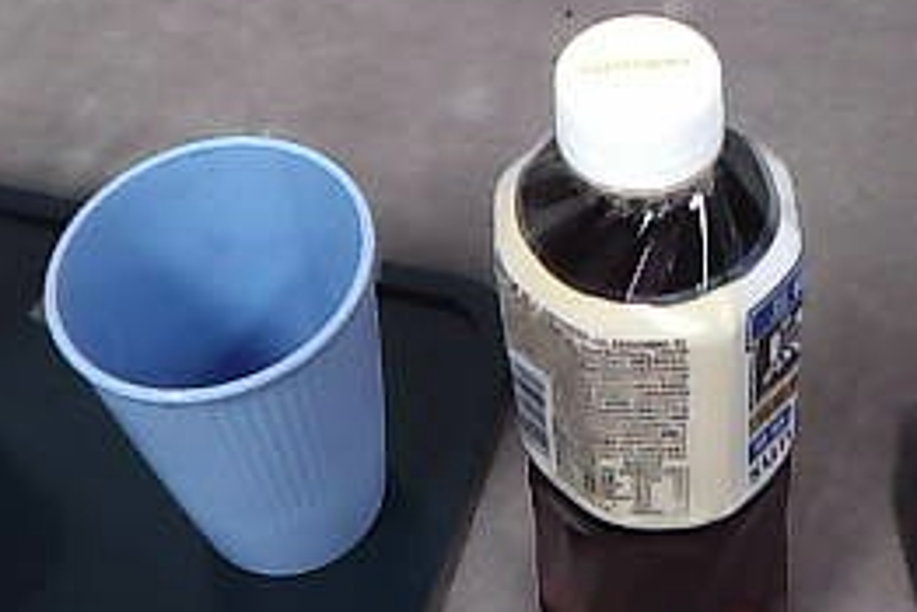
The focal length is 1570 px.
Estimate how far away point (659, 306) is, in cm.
29.1
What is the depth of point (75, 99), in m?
0.590
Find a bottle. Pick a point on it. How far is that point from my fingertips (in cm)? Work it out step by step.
Where the fingertips would meet: at (422, 461), depth ≈ 12.3 cm
Bottle: at (649, 229), depth ≈ 29.2 cm
Forward = object depth - fingertip depth = 29.2 - 12.3 = 16.9 cm
Right of the fingertips ≈ 4.3 cm
Down from the fingertips ≈ -0.2 cm
Distance = √(forward² + right² + down²) = √(16.9² + 4.3² + (-0.2)²) = 17.4 cm
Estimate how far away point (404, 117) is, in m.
0.564
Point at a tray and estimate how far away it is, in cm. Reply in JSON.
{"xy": [68, 596], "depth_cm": 44.7}
